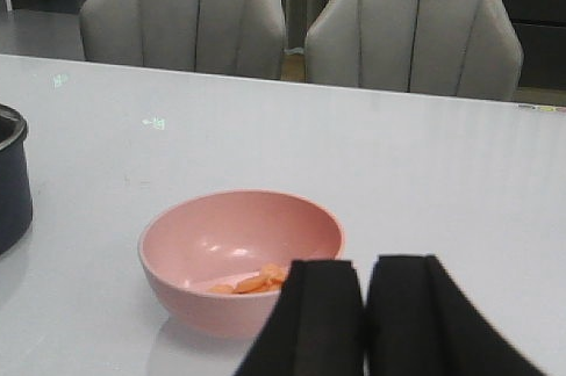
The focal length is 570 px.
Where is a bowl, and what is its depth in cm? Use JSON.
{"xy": [213, 239], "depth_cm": 43.0}
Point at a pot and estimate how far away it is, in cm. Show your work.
Location: (7, 197)
Edge pixels: (7, 107), (7, 248)
Size in pixels = 248 − 107 = 141 px
Physical size ≈ 11.8 cm
Distance = focal length × physical size / size in pixels = 570 × 11.8 / 141 = 47.7 cm
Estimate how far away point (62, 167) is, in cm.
59.4
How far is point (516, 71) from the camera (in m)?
1.221
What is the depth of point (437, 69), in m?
1.328
